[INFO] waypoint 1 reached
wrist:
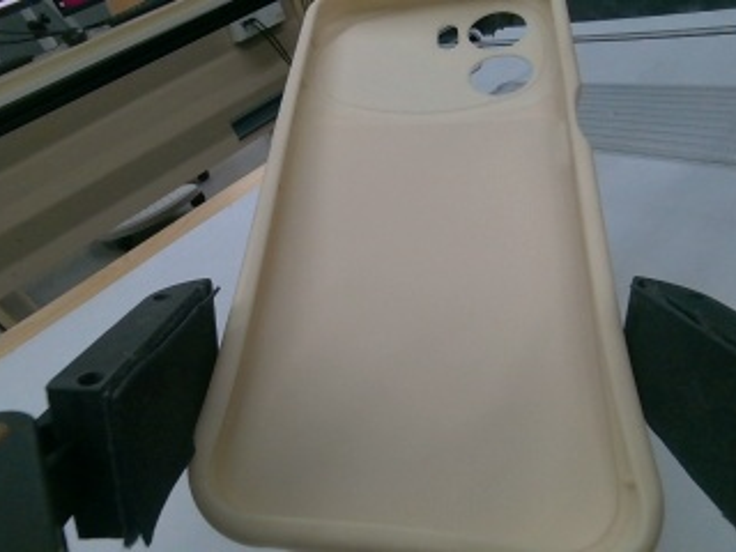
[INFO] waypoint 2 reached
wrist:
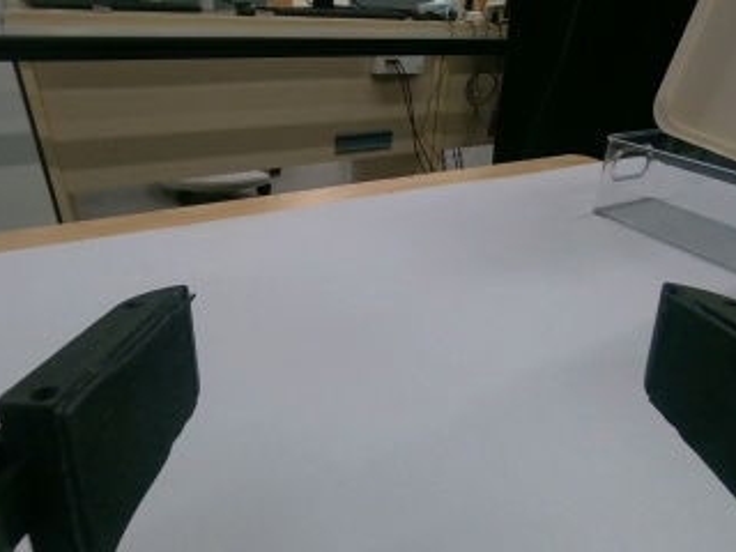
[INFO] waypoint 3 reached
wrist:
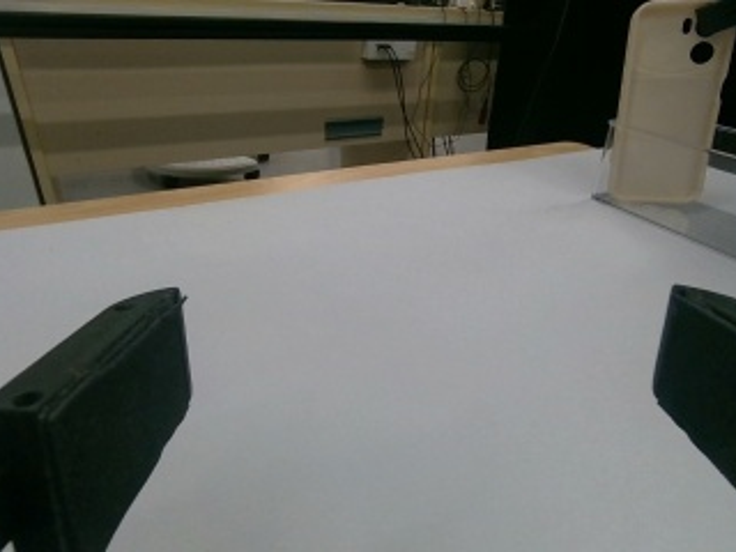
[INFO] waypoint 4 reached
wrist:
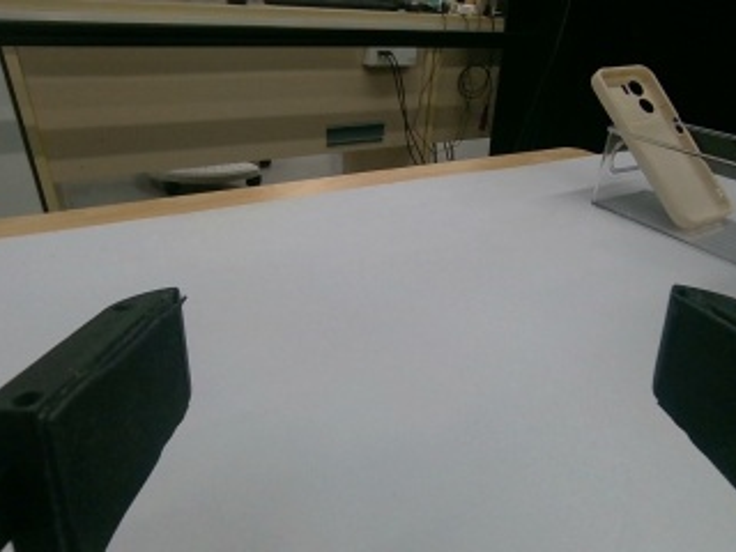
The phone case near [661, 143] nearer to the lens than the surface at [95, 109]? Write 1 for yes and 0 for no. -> 1
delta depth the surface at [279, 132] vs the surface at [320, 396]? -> The surface at [279, 132] is 127.4 centimeters farther back.
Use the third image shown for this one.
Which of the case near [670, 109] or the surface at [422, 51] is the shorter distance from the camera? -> Going with the case near [670, 109].
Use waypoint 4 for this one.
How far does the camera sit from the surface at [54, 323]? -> 27.2 centimeters from the camera.
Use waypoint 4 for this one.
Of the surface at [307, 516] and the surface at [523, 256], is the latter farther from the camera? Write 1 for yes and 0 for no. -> 1
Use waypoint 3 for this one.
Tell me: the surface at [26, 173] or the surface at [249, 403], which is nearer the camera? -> That would be the surface at [249, 403].
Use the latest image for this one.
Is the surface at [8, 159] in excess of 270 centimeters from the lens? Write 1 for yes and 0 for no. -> 0
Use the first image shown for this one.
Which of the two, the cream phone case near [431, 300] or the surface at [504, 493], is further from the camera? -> It would be the cream phone case near [431, 300].
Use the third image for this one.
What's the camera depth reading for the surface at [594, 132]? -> Somewhere near 130.2 centimeters.
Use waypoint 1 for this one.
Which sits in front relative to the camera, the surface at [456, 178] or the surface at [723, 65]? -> The surface at [456, 178] is in front.
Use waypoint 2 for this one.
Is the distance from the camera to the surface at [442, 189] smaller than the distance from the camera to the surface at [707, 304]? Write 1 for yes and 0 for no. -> 0
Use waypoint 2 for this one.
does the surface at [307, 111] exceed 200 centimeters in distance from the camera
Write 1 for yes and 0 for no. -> 0
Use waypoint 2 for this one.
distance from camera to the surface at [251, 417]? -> Close to 23.3 centimeters.
